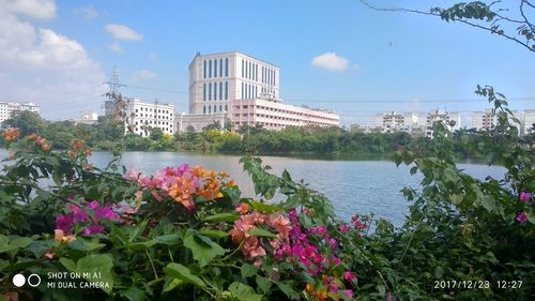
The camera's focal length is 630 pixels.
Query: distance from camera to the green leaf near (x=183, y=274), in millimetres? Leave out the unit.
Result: 1056
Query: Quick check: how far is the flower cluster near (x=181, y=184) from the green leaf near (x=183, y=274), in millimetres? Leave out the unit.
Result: 175
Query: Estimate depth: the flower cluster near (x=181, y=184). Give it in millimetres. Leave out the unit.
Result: 1150
